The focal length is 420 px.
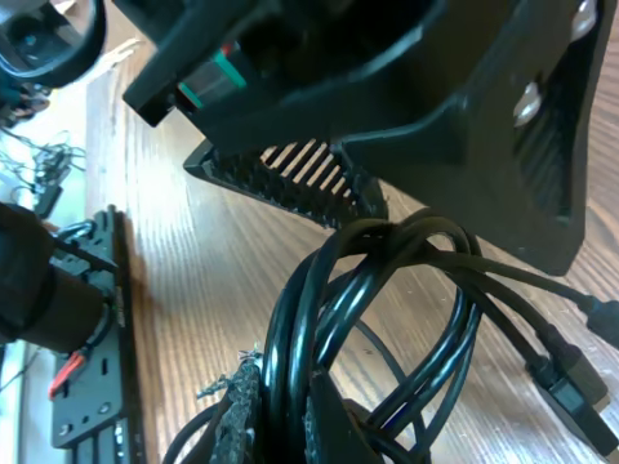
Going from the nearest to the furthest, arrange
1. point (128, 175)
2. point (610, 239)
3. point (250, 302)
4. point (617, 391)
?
point (617, 391)
point (610, 239)
point (250, 302)
point (128, 175)

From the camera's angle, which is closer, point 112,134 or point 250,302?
point 250,302

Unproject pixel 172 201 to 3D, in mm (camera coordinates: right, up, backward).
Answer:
(-153, 34, -461)

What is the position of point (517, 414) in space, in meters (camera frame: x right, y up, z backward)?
(0.117, -0.103, -0.238)

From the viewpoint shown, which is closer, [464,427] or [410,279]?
[464,427]

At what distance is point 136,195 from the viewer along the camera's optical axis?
19.52 inches

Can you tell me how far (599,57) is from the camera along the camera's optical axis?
0.271ft

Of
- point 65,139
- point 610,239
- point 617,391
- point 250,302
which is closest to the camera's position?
point 617,391

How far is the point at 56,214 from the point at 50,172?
1.296 ft

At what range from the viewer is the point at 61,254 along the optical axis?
16.95 inches

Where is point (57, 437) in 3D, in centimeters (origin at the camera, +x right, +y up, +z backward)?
(-19.5, -15.9, -31.5)

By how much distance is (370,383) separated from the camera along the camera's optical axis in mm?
277

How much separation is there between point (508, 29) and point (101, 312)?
378 millimetres

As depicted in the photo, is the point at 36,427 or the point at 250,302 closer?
the point at 250,302

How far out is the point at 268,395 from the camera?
0.076 meters

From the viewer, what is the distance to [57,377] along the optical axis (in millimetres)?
345

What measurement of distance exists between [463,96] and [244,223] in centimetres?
35.9

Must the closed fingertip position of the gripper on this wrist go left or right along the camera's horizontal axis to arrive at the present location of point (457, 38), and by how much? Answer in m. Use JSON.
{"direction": "right", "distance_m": 0.021}

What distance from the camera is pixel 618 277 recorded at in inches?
10.00

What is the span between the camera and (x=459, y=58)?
0.165ft

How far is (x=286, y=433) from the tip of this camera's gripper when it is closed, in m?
0.019

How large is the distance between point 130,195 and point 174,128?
108mm

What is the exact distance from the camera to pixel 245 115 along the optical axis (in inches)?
2.94

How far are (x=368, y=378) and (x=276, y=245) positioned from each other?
0.464 ft

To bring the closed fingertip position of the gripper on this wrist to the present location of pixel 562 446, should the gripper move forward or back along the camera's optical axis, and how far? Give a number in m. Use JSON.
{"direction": "forward", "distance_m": 0.128}

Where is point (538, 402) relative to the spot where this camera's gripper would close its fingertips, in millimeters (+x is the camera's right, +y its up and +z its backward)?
(131, -61, -142)

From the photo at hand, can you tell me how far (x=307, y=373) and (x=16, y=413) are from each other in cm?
186.8
